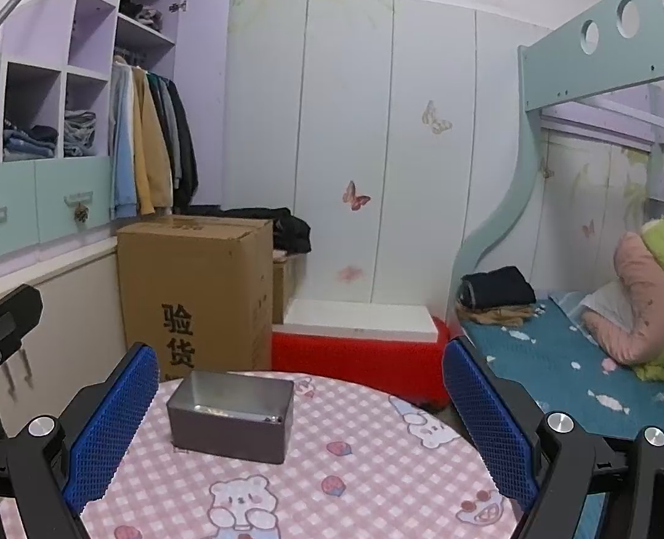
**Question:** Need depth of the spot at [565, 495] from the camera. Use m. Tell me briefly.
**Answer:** 0.05 meters.

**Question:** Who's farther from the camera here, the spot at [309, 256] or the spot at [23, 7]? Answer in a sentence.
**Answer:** The spot at [309, 256] is deeper.

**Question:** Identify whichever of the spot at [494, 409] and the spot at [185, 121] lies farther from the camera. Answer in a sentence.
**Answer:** It would be the spot at [185, 121].

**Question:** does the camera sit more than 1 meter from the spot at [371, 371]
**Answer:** Yes.

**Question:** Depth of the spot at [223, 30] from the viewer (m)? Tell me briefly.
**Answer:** 1.47 meters, roughly.

